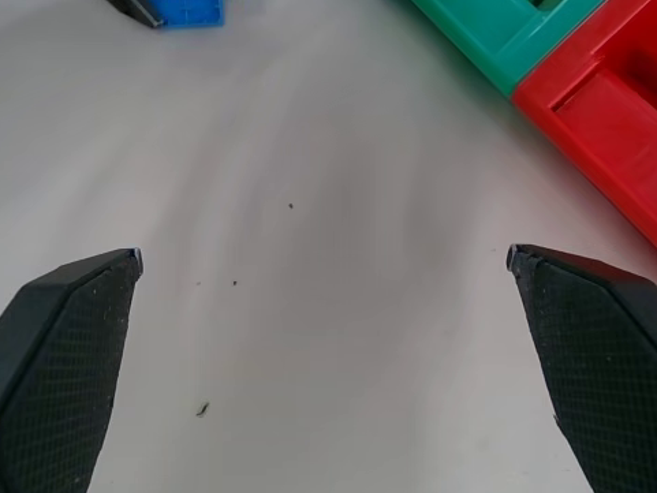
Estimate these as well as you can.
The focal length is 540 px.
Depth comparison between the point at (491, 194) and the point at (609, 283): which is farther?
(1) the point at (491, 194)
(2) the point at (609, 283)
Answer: (1) the point at (491, 194)
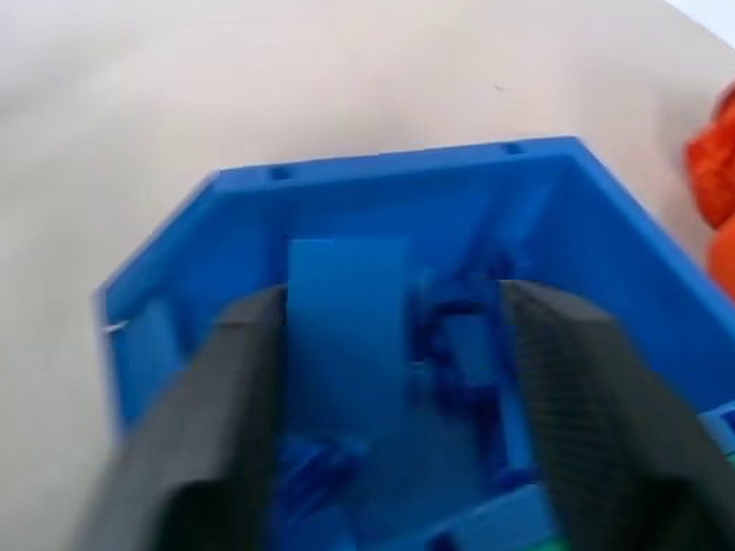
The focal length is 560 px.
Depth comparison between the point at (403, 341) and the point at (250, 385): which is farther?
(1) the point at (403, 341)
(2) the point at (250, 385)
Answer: (1) the point at (403, 341)
